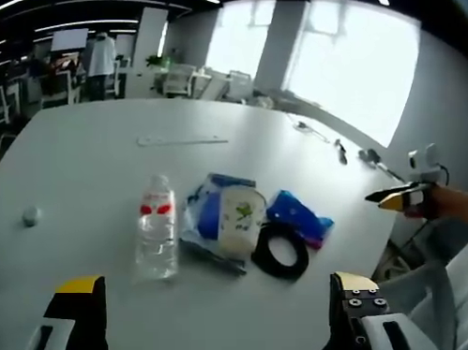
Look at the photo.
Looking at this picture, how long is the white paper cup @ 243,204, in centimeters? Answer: I make the white paper cup @ 243,204 about 10.0 centimeters.
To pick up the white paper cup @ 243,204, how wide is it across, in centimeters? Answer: I'd estimate 5.6 centimeters.
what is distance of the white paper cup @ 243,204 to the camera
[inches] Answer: Around 10.6 inches.
